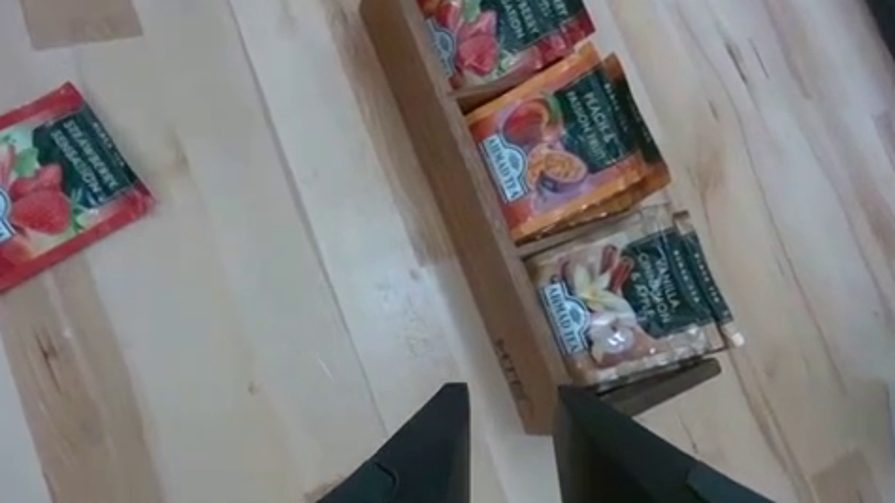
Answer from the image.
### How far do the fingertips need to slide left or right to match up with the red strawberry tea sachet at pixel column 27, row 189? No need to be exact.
Approximately 19 cm to the left.

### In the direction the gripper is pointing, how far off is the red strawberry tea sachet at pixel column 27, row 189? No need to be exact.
16 cm along the approach axis.

